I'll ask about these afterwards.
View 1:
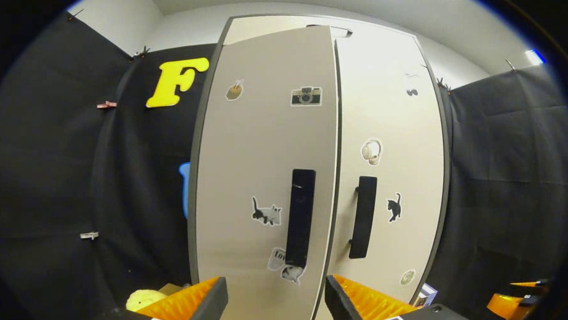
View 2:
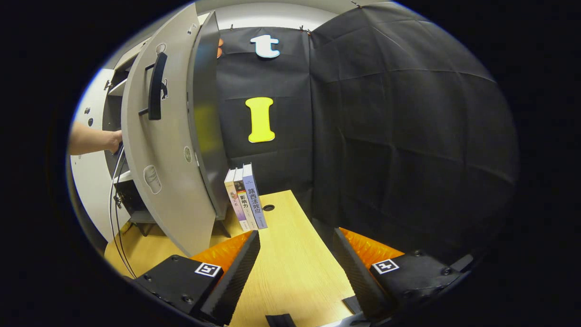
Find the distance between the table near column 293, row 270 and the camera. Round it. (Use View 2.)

34 cm

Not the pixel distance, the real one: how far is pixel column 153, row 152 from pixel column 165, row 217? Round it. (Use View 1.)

33 cm

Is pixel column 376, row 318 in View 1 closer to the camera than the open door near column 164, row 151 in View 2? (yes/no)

yes

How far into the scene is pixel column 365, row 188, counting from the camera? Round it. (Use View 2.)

72 cm

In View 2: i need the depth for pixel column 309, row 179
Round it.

110 cm

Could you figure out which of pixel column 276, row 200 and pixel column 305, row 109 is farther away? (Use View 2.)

pixel column 305, row 109

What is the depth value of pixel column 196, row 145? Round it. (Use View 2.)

37 cm

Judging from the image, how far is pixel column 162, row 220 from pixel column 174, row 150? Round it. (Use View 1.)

34 cm

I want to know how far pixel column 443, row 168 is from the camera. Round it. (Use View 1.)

28 cm

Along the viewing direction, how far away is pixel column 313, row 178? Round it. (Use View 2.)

111 cm

